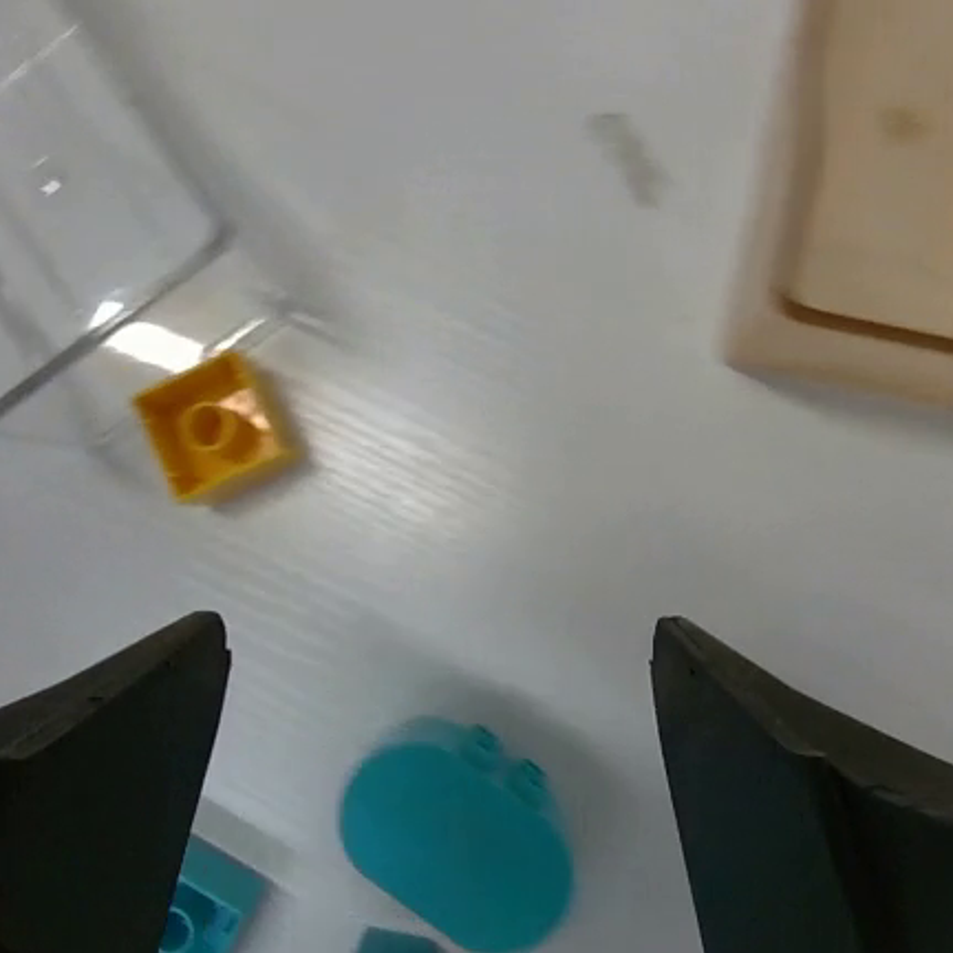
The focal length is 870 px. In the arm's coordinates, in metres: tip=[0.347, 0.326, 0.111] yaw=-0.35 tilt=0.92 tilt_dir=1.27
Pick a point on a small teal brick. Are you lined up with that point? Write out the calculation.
Small teal brick: pixel (217, 898)
Going straight down, the gripper lands at: (475, 607)
Offset right in the image ≈ -0.066 m
Offset up in the image ≈ -0.074 m
Image right, in the arm's axes = (cos(yaw), sin(yaw)) = (cos(-0.35), sin(-0.35)) = (0.939, -0.343)
Image up, in the arm's axes = (-sin(yaw), cos(yaw)) = (0.343, 0.939)
Move = offset right × image right + offset up × image up = -0.066 × (0.939, -0.343) + (-0.074) × (0.343, 0.939) = (-0.087, -0.047) m
Goal = tip + move = (0.347, 0.326) + (-0.087, -0.047) = (0.260, 0.279) m
Distance to move = √((-0.087)² + (-0.047)²) = 0.099 m
Lined up (within 0.02 m)? 0.099 ≥ 0.02, so no
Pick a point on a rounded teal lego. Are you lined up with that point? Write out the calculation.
Rounded teal lego: pixel (453, 826)
Going straight down, the gripper lands at: (475, 607)
Offset right in the image ≈ -0.002 m
Offset up in the image ≈ -0.052 m
Image right, in the arm's axes = (cos(yaw), sin(yaw)) = (cos(-0.35), sin(-0.35)) = (0.939, -0.343)
Image up, in the arm's axes = (-sin(yaw), cos(yaw)) = (0.343, 0.939)
Move = offset right × image right + offset up × image up = -0.002 × (0.939, -0.343) + (-0.052) × (0.343, 0.939) = (-0.020, -0.048) m
Goal = tip + move = (0.347, 0.326) + (-0.020, -0.048) = (0.327, 0.278) m
Distance to move = √((-0.020)² + (-0.048)²) = 0.052 m
Lined up (within 0.02 m)? 0.052 ≥ 0.02, so no
